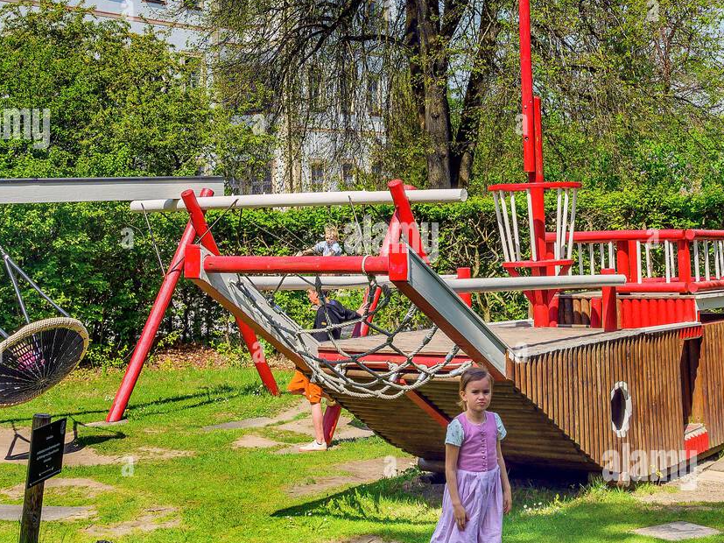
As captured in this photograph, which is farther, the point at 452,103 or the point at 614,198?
the point at 452,103

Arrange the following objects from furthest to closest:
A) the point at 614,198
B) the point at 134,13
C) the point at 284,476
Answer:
the point at 134,13, the point at 614,198, the point at 284,476

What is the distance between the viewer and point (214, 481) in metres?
11.2

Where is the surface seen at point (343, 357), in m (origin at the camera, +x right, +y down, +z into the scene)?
(-0.15, 0.70, 9.06)

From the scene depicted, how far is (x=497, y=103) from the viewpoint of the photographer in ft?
66.9

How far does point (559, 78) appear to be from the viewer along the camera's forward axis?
19.7 m

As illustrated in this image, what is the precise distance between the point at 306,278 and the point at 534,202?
2.70 m

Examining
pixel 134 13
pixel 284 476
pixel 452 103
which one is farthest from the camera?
pixel 134 13

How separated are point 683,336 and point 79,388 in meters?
9.71

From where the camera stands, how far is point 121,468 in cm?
1174

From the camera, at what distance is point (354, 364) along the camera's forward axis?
894 centimetres

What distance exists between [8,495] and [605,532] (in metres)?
5.55

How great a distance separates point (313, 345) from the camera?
9.83m

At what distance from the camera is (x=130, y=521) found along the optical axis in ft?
31.4

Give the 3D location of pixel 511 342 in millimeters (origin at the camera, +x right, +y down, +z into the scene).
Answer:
(1281, 610, 9528)

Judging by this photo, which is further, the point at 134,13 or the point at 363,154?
the point at 134,13

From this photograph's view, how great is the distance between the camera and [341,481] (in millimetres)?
11063

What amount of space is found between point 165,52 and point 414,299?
20336mm

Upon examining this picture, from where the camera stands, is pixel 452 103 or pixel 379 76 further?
pixel 452 103

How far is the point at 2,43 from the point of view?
82.0 feet

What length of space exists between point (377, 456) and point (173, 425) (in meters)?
3.17

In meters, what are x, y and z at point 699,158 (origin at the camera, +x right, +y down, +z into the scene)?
(6.28, -2.09, 20.62)

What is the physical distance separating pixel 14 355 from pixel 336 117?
37.6ft
